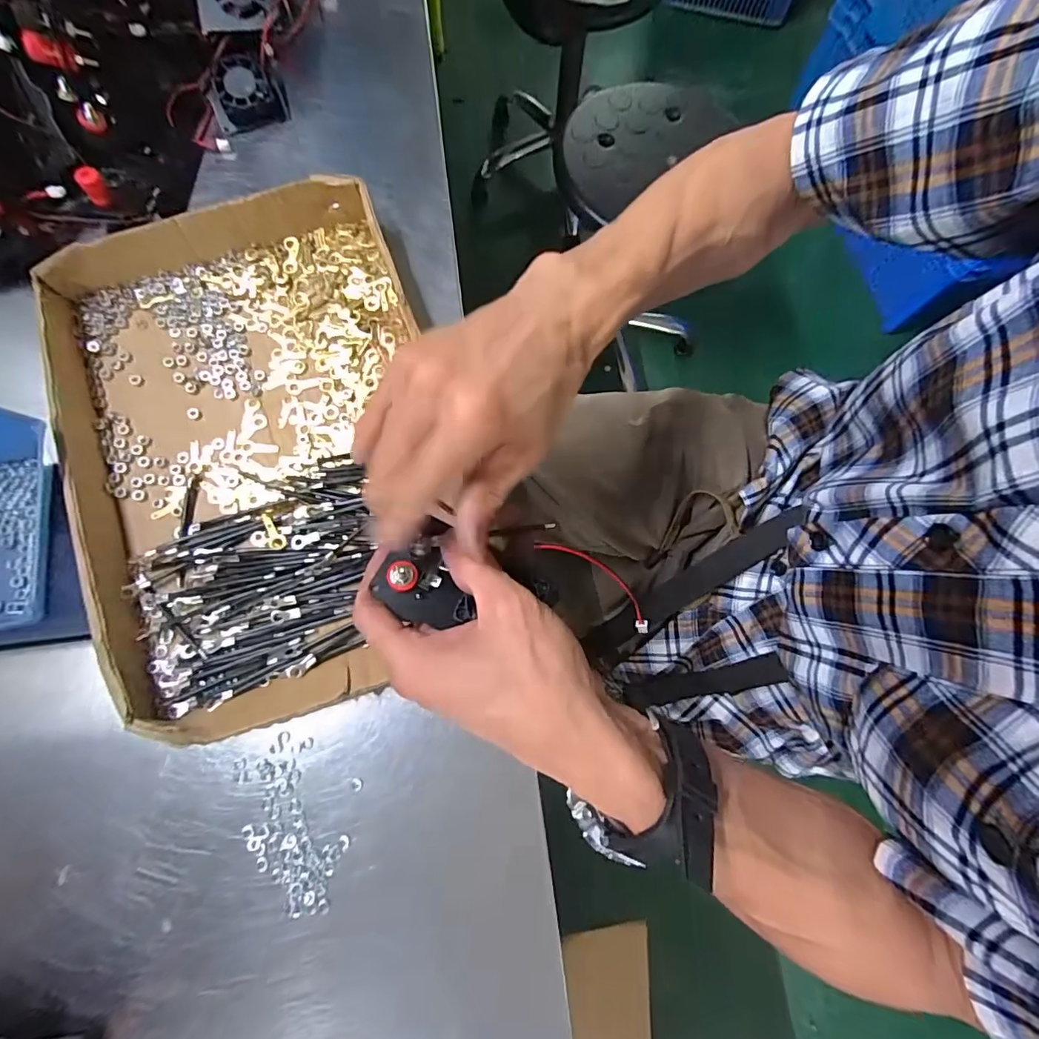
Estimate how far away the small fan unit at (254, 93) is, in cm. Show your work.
Edge pixels: (249, 52), (249, 132)
Physical size ≈ 6.3 cm
Size in pixels = 132 - 52 = 80 px
Focal length ≈ 490 px
Depth = focal length · physical size / size in pixels = 490 · 6.3 / 80 = 38.6 cm
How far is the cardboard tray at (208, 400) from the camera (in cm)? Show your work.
Edge pixels: (222, 202), (222, 737)
Physical size ≈ 34.0 cm
Size in pixels = 737 - 202 = 535 px
Depth = focal length · physical size / size in pixels = 490 · 34.0 / 535 = 31.1 cm
